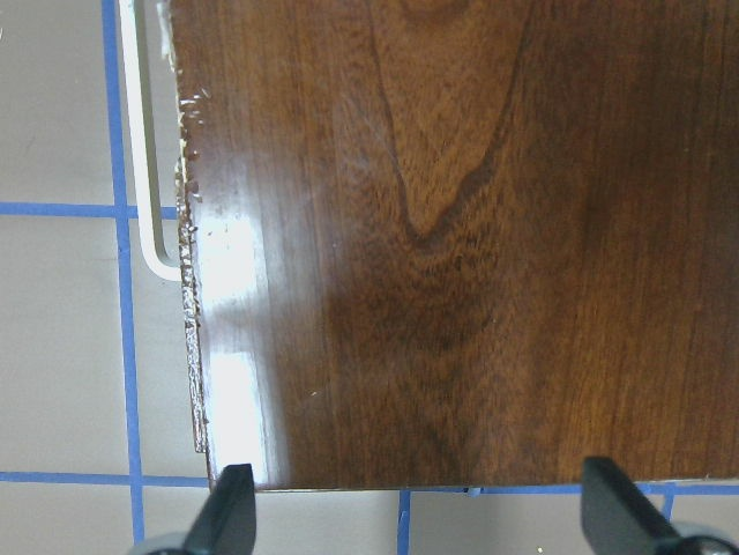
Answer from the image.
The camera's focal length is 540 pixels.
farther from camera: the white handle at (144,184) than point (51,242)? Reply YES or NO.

NO

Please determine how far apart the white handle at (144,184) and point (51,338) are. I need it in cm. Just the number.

25.2

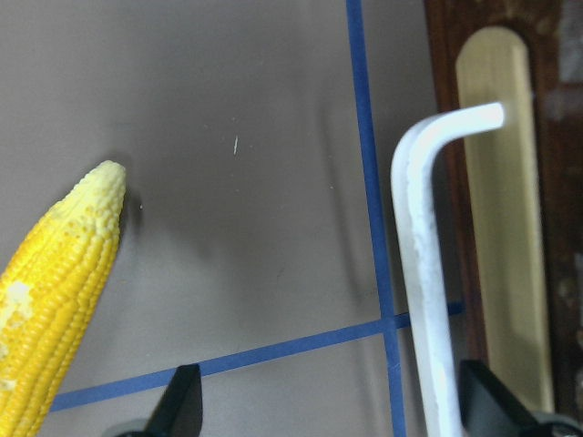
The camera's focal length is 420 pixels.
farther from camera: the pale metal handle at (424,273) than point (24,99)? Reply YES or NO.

NO

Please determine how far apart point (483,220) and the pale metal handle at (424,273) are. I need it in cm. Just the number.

4.1

